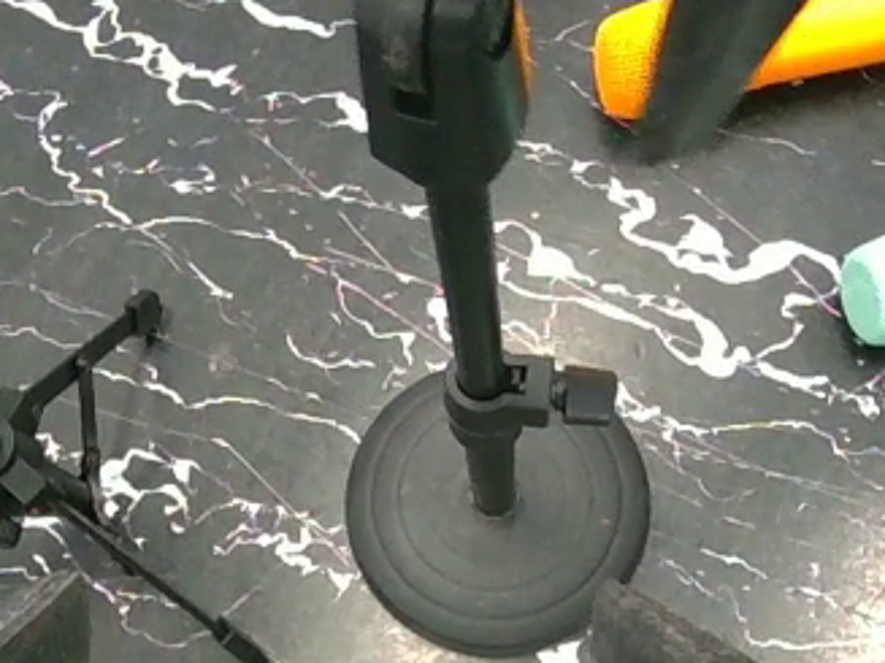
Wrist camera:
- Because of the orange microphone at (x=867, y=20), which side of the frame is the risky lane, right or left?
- Right.
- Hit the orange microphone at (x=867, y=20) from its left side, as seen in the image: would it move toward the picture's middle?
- No.
